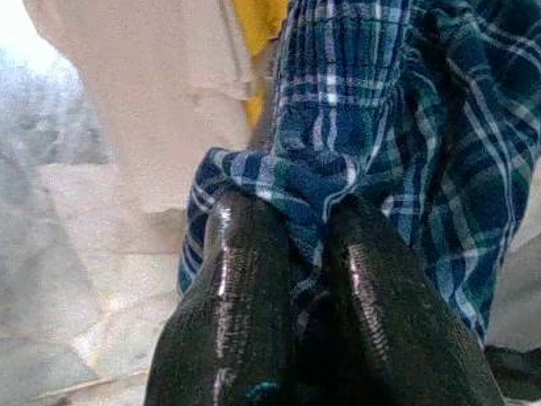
### I need the actual distance from the surface at <51, 97> to the surface at <33, 104>, not the on-screen one. (in centimetres)
4.4 cm.

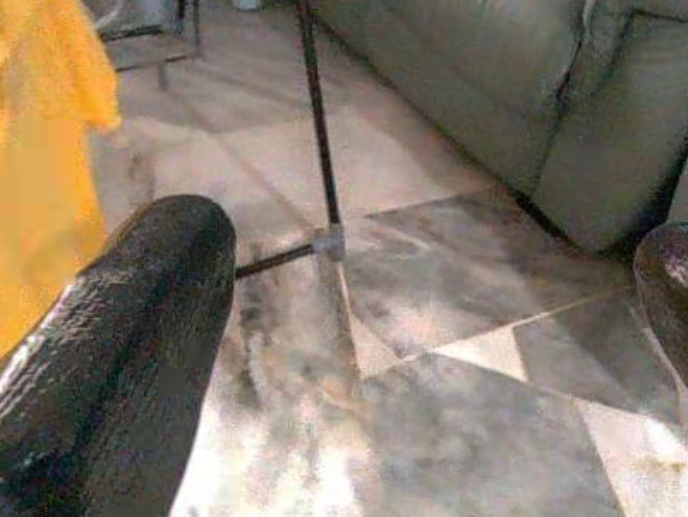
### I need the actual distance from the surface at <453, 464> to the surface at <652, 399>, not the on-screen one. (in centimetres)
32.5 cm.

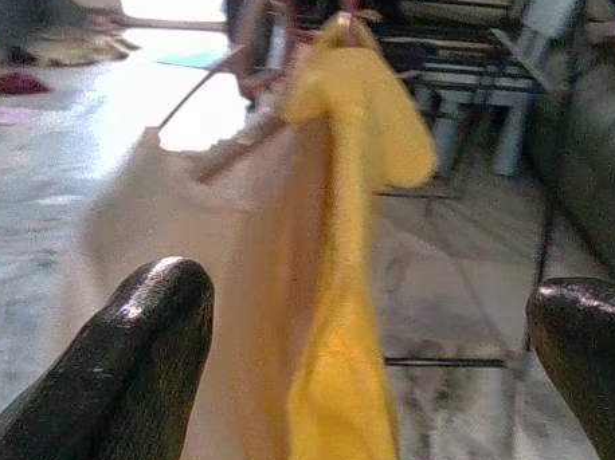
### I need the actual distance from the surface at <458, 444> to the surface at <512, 378>, not the on-screen one. (in centimetres)
21.5 cm.

